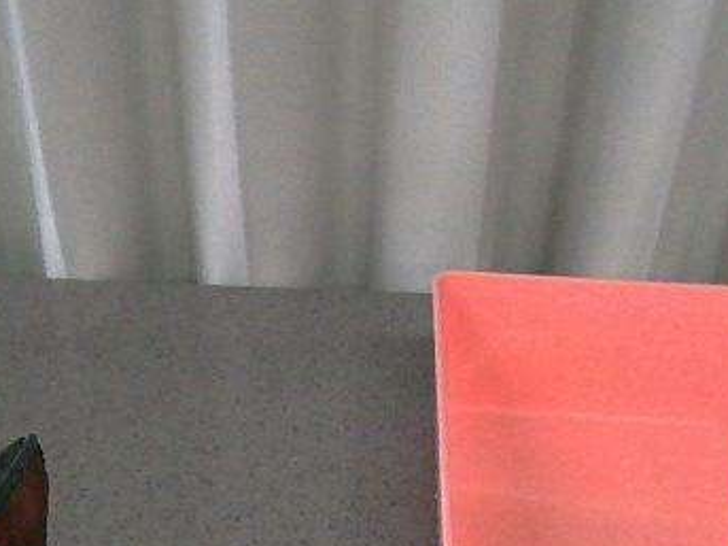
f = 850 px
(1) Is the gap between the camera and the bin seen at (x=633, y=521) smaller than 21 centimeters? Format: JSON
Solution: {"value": false}
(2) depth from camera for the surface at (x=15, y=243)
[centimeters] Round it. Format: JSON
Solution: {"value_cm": 75}
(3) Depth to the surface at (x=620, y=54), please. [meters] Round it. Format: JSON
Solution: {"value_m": 0.61}
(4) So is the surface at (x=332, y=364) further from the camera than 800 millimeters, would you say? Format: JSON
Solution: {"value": false}
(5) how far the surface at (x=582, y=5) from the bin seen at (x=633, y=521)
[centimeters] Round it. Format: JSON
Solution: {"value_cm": 35}
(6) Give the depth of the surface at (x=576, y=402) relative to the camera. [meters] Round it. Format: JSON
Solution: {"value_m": 0.58}
